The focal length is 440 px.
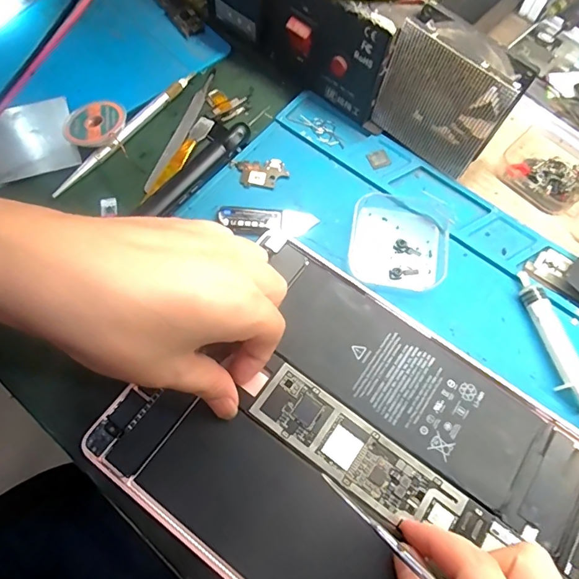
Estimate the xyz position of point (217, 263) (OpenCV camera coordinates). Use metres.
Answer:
(-0.033, -0.012, 0.202)

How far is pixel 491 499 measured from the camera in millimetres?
238

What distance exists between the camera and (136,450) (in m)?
0.239

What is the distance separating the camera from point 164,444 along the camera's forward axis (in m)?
0.239

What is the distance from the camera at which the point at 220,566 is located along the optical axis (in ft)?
0.726

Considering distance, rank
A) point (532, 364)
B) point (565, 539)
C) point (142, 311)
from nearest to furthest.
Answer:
point (142, 311) < point (565, 539) < point (532, 364)

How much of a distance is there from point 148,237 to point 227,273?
37mm

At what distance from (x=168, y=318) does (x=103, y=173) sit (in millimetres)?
181

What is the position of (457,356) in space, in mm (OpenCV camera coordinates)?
(103, 41, 272)

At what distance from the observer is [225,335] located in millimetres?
197

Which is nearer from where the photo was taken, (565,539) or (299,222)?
(565,539)

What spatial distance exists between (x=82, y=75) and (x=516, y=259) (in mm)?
375

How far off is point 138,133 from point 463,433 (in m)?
0.293

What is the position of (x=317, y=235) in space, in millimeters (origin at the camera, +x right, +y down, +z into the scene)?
(19, -36, 298)

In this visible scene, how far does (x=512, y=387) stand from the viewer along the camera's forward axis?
26.5 centimetres

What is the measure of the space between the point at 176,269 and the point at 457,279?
0.632ft

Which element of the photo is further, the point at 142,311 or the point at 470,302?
the point at 470,302

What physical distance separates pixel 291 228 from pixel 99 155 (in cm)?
14.5

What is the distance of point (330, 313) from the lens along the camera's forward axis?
27.6 cm

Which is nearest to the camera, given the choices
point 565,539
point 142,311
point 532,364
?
point 142,311

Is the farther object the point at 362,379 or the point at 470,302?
the point at 470,302

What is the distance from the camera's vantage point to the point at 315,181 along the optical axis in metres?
0.318

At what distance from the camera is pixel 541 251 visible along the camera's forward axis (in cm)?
30.0
